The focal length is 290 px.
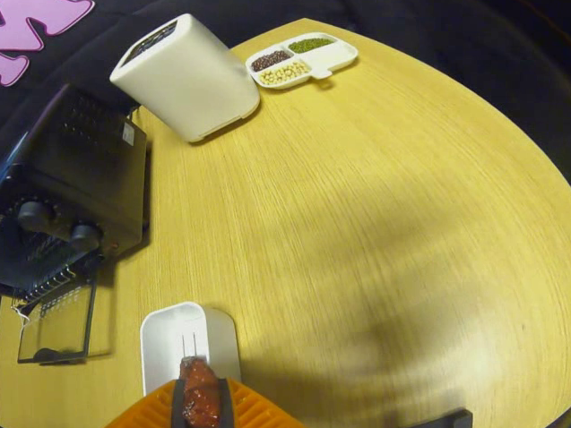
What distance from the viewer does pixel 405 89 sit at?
29.0 cm

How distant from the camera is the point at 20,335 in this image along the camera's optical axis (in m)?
0.379

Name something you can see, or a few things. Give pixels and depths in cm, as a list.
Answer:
- wooden table (377, 226): 23.1 cm
- white divided dish (301, 59): 36.7 cm
- black toaster oven (64, 191): 23.0 cm
- tall white box-shaped appliance (186, 79): 28.1 cm
- white tray (172, 337): 22.6 cm

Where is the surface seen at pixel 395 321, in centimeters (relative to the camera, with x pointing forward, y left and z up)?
(18.8, -8.4, -8.1)

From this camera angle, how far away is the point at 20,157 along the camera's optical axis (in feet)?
0.639

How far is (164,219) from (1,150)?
73.1 centimetres

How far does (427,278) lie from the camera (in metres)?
0.195

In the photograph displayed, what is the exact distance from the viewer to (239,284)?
25.3cm

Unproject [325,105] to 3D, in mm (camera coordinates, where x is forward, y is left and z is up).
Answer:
(325, -56, 147)

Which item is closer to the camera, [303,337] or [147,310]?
[303,337]

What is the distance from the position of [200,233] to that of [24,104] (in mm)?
719

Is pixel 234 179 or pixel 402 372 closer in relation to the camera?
pixel 402 372

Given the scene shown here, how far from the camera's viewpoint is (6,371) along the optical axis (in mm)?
368

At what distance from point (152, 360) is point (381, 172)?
0.897 ft

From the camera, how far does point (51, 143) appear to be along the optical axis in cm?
23.7

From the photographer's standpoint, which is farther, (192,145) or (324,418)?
(192,145)

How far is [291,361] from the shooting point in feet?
0.655

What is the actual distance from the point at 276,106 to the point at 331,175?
0.509 feet
